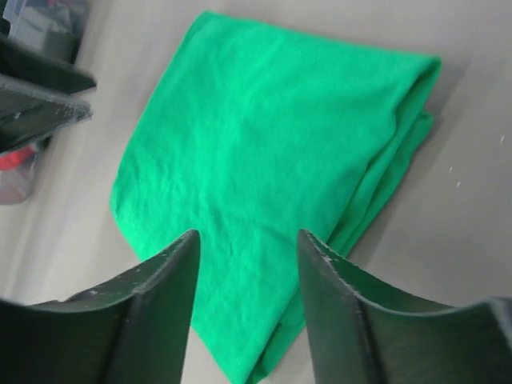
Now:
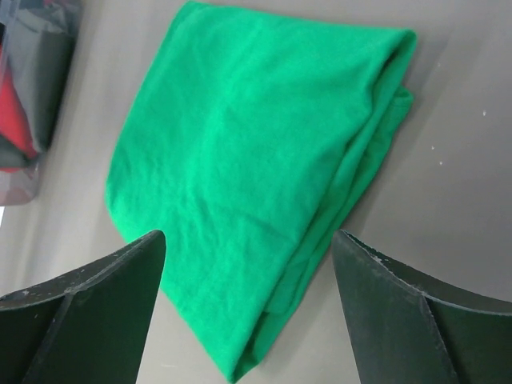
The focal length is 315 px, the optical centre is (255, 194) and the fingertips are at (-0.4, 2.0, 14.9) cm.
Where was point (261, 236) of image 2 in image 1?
[278, 247]
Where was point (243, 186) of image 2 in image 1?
[260, 197]
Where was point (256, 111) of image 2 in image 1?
[274, 124]
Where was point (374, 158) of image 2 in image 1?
[393, 176]
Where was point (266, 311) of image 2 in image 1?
[280, 322]
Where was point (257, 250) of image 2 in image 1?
[274, 262]
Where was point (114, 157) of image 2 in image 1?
[123, 161]
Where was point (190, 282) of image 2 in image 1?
[202, 291]
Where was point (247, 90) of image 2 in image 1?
[266, 103]
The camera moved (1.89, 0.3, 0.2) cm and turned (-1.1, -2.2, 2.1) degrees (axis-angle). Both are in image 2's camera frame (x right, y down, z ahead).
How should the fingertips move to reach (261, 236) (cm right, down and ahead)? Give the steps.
In image 1: (278, 247)
Lens distortion: small
Without the rotation = (278, 247) rotated by (1.1, 2.2, -2.1) degrees = (292, 240)
Shift in x = 292 - 261 = 31 px
Pixels from centre = 292 - 255 = 37 px
Depth = (focal length * move right - pixels from centre * move ahead) / shift = (315 * 1.89 - 37 * 0.2) / 31 = (595.35 - 7.4) / 31 = 587.95 / 31 = 19.0 cm
Right of the camera = (x - centre x) * depth / focal length = (261 - 255) * 19.0 / 315 = 0.4 cm
Down from the camera = (y - centre y) * depth / focal length = (236 - 194) * 19.0 / 315 = 2.5 cm
From the fingertips = (right, down, depth) - fingertips = (0.4, 2.5, 19.0) - (-0.4, 2.0, 14.9) = (0.8, 0.5, 4.1) cm
Between the fingers? no
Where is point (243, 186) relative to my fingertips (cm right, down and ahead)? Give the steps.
In image 1: (260, 197)
Lens distortion: small
Without the rotation = (260, 197) rotated by (1.1, 2.2, -2.1) degrees = (272, 191)
Shift in x = 272 - 243 = 29 px
Pixels from centre = 272 - 255 = 17 px
Depth = (focal length * move right - pixels from centre * move ahead) / shift = (315 * 1.89 - 17 * 0.2) / 29 = (595.35 - 3.4) / 29 = 591.95 / 29 = 20.4 cm
Right of the camera = (x - centre x) * depth / focal length = (243 - 255) * 20.4 / 315 = -0.8 cm
Down from the camera = (y - centre y) * depth / focal length = (186 - 194) * 20.4 / 315 = -0.5 cm
From the fingertips = (right, down, depth) - fingertips = (-0.8, -0.5, 20.4) - (-0.4, 2.0, 14.9) = (-0.4, -2.5, 5.5) cm
Between the fingers? no
